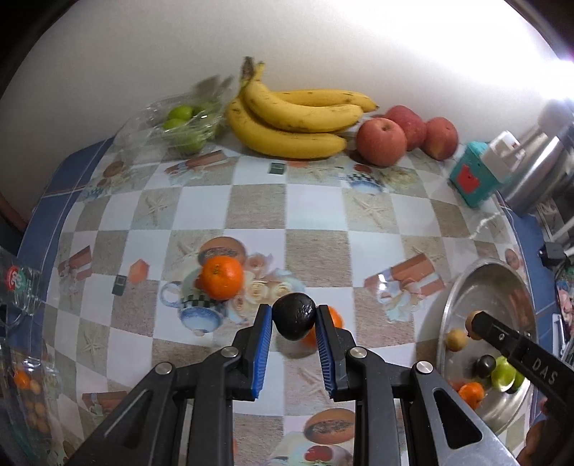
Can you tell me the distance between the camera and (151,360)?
169mm

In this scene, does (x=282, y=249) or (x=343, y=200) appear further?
(x=343, y=200)

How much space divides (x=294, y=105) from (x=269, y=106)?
0.104 ft

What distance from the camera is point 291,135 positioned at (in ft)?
0.84

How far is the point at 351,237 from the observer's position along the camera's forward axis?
0.23 metres

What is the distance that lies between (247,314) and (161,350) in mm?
98

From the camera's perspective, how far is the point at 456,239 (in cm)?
23.5

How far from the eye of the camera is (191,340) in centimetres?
18.2

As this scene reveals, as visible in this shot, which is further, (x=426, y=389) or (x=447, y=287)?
(x=447, y=287)

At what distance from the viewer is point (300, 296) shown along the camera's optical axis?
124 mm

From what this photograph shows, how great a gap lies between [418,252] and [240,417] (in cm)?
25.4

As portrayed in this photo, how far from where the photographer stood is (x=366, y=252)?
8.80 inches

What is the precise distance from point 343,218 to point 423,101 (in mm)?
318

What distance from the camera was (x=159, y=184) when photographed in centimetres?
25.4

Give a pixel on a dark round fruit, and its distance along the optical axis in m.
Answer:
[295, 314], 0.119 m

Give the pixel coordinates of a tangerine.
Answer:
[471, 394]

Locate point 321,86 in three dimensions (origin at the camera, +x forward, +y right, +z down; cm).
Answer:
(29.1, 5.2, -27.9)

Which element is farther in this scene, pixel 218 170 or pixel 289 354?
pixel 218 170

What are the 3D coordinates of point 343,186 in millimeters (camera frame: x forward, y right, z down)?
(258, 65, -82)
